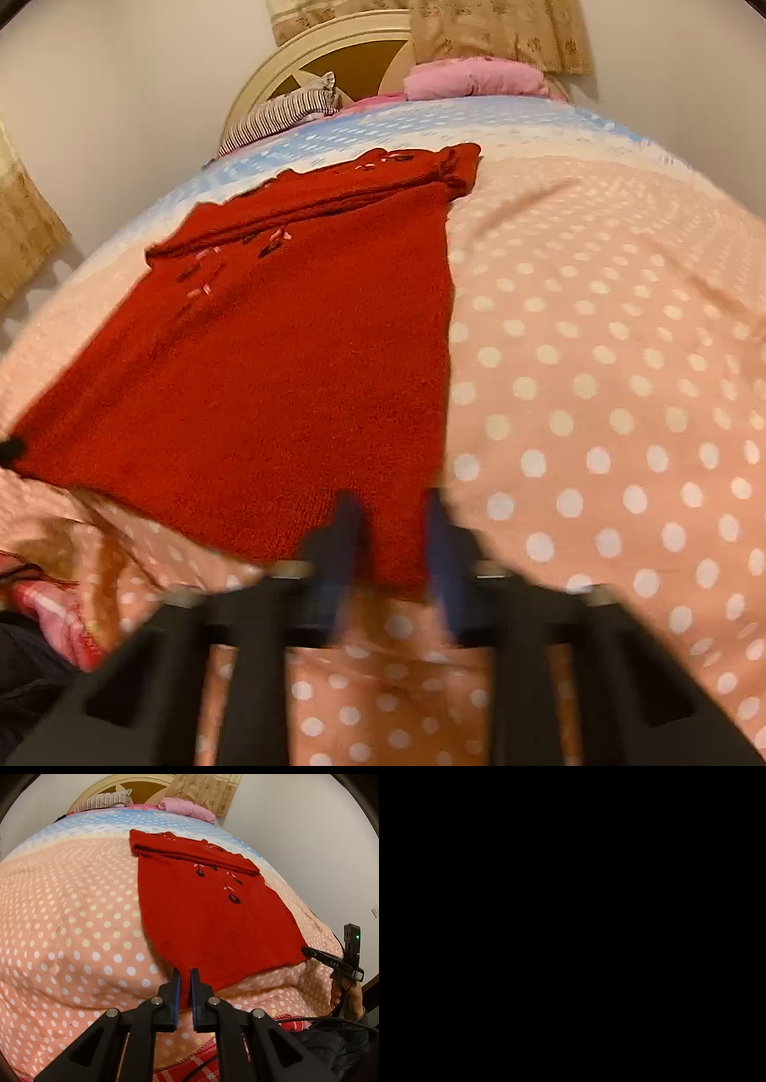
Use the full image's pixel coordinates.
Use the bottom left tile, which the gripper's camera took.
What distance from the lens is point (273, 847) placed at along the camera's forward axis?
4.411 feet

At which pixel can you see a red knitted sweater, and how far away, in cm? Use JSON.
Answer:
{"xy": [208, 921], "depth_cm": 19.2}

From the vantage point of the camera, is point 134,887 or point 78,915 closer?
point 78,915

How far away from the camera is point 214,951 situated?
16.8 cm

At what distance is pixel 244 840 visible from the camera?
1.789 m

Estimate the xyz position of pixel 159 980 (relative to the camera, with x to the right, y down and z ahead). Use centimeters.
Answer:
(-2.6, 4.7, 14.9)

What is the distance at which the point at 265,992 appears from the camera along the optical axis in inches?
8.16

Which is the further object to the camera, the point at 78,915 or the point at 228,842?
the point at 228,842

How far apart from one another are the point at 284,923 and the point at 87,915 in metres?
0.361

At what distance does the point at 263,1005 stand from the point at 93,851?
48.1cm

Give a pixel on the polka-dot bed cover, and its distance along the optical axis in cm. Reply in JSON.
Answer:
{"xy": [71, 928], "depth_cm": 13.7}

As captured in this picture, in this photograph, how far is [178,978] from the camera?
0.340 ft

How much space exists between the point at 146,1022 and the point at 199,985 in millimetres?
46

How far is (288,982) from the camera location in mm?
219

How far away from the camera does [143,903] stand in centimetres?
18.2

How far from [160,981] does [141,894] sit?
0.119m

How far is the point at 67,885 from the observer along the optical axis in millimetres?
172

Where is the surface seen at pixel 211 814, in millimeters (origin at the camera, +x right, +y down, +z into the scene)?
(277, -1256, 1089)

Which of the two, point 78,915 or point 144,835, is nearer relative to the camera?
point 78,915
